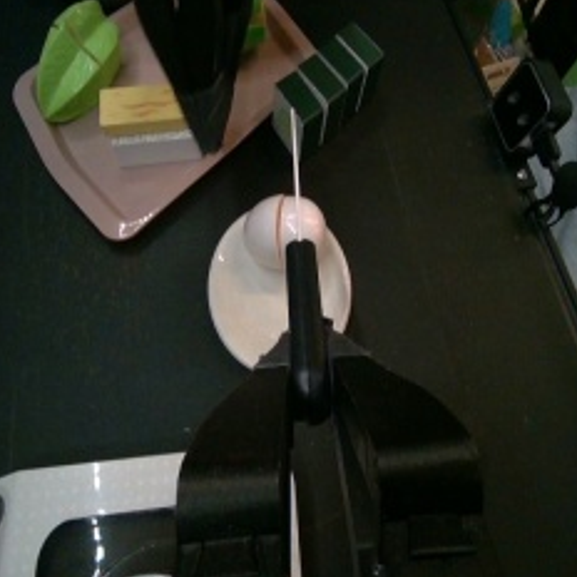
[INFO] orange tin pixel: Not found
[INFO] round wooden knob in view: NO
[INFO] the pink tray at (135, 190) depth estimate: 0.282 m
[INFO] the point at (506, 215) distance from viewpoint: 0.297 m
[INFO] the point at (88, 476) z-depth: 0.194 m
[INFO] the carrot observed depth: Not in this picture
